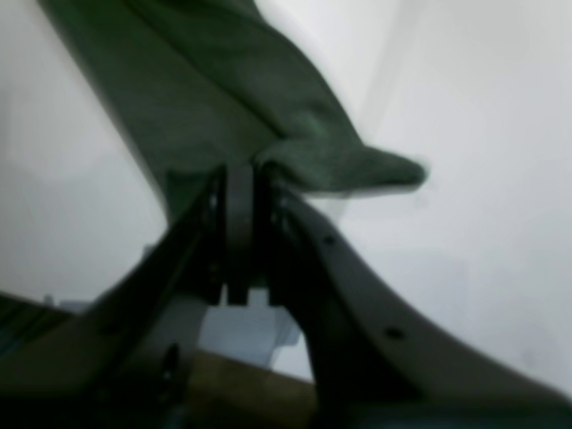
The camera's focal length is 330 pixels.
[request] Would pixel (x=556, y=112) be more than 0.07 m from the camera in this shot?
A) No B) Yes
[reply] B
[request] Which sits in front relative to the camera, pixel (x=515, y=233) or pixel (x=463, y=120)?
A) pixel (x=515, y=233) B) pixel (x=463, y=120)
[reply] B
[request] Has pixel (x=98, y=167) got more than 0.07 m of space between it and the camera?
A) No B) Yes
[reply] B
